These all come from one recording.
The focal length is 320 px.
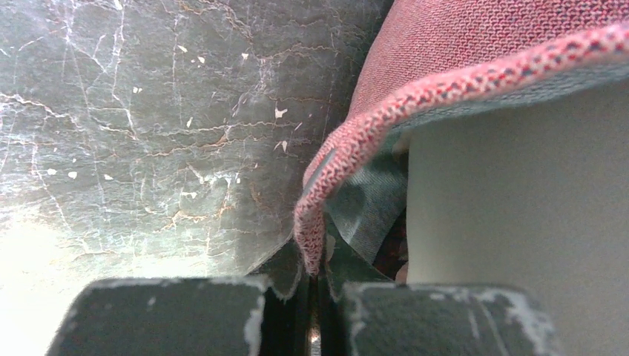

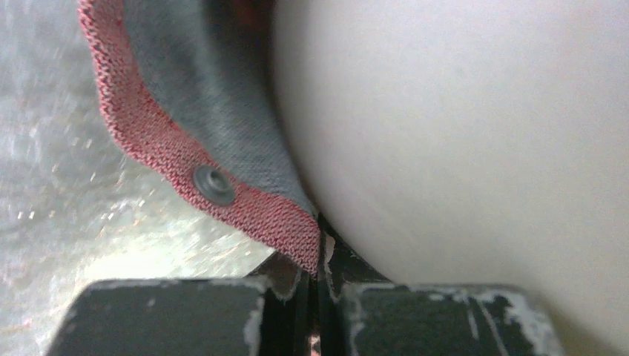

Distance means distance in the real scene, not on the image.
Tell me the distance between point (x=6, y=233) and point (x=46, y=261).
~1.5 inches
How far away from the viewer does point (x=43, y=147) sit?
~11.1 inches
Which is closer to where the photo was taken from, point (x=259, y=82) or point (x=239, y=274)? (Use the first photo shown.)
point (x=259, y=82)
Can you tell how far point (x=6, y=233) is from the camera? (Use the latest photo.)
~10.6 inches
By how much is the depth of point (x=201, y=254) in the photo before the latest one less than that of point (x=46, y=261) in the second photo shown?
3.2 inches
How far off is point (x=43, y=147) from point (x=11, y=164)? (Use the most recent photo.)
~1.0 inches
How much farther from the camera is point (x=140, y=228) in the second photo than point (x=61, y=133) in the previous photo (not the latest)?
8.7 inches
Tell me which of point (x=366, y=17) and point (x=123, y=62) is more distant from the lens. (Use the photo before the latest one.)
point (x=366, y=17)
